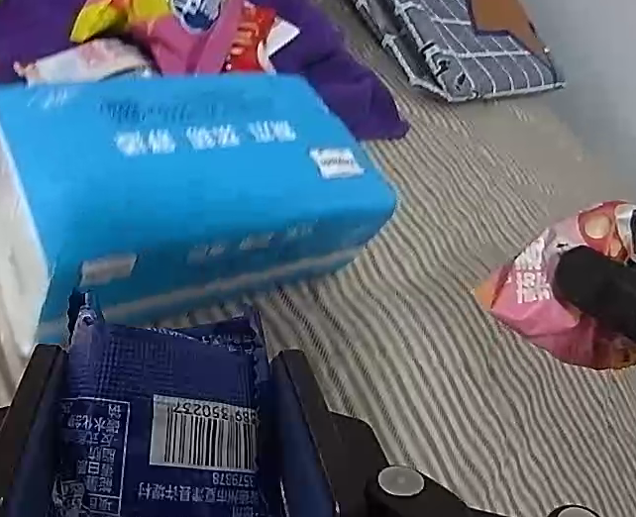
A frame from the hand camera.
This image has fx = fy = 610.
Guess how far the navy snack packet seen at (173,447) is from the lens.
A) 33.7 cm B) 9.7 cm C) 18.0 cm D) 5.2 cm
B
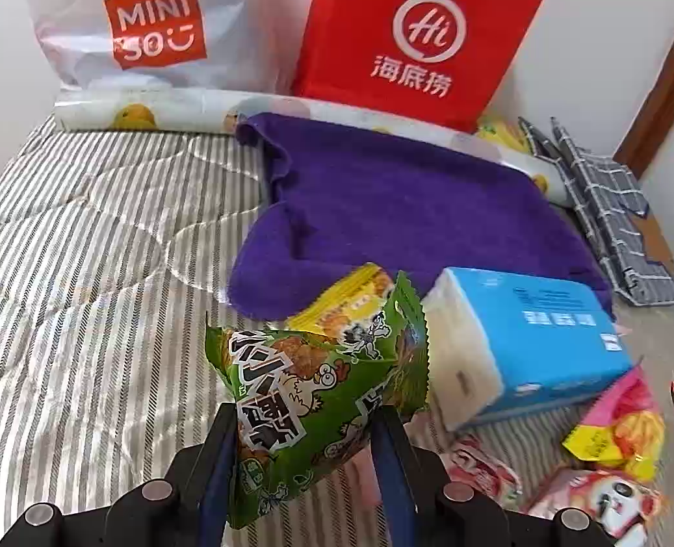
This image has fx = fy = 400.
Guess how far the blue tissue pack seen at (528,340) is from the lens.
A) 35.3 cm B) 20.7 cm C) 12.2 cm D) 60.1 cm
B
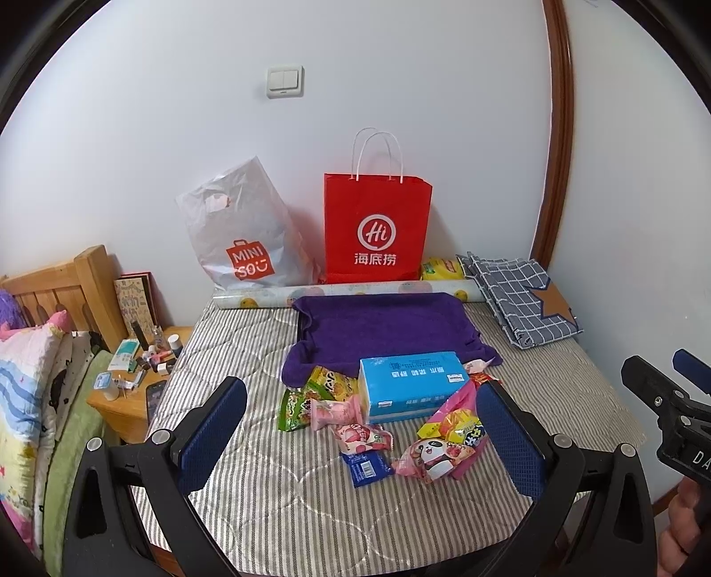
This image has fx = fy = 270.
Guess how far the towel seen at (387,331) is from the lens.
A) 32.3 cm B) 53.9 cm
B
